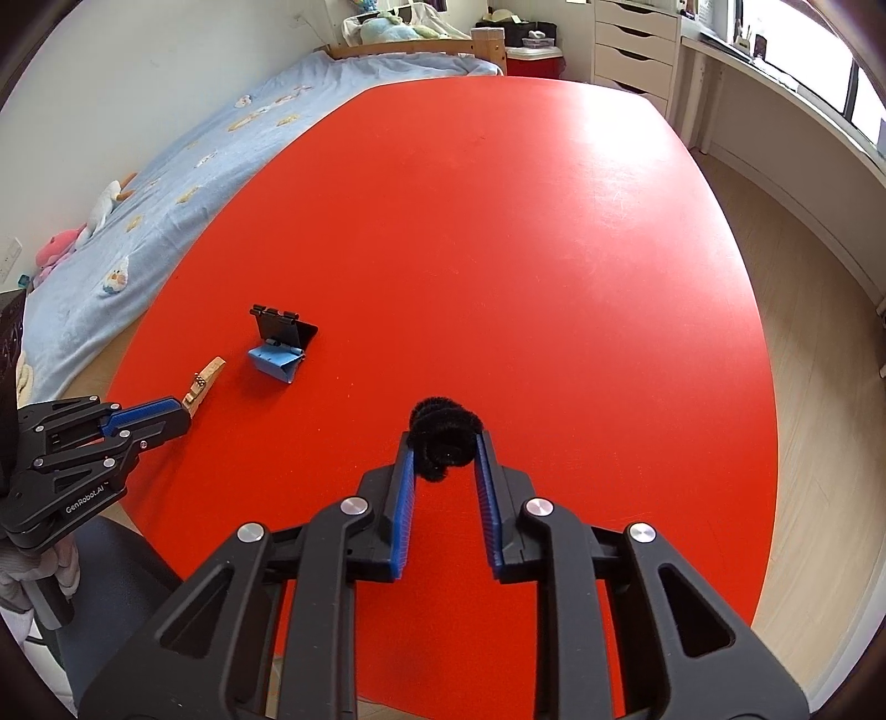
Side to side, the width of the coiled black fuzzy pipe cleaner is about 2.3 centimetres.
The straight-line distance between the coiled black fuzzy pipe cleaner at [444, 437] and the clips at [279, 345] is 13.1 centimetres.
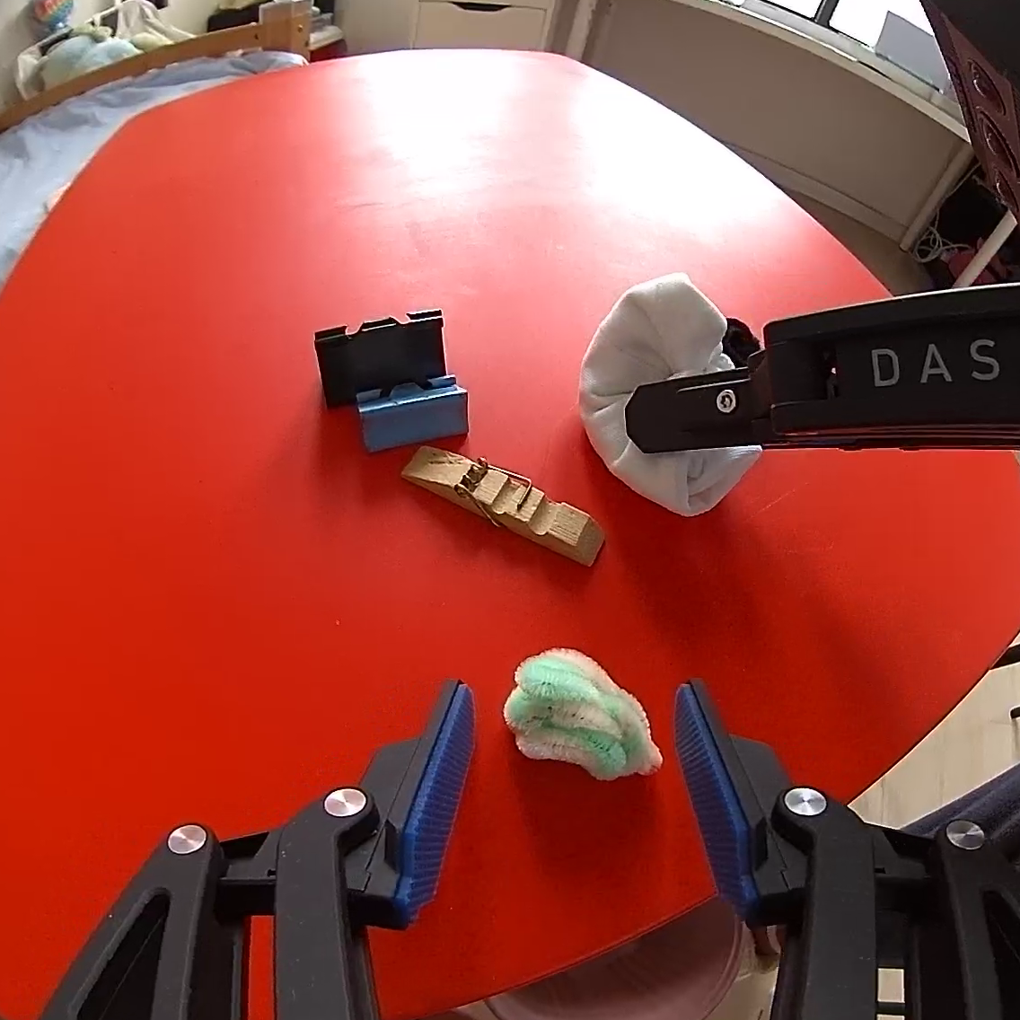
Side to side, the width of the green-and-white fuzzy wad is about 2.2 centimetres.
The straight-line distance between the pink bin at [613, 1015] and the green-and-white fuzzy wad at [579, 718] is 41.7 centimetres.
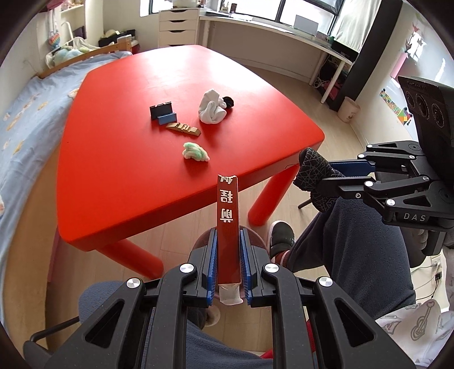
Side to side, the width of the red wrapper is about 1.5 centimetres.
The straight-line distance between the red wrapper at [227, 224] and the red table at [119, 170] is 18.6 centimetres.
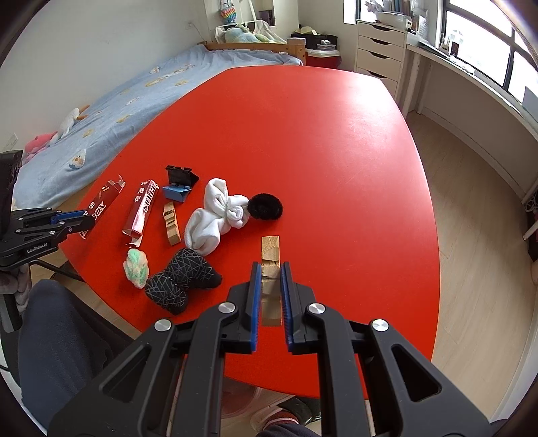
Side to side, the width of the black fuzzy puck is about 3.3 centimetres.
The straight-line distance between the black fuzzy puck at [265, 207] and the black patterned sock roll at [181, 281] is 9.8 centimetres.
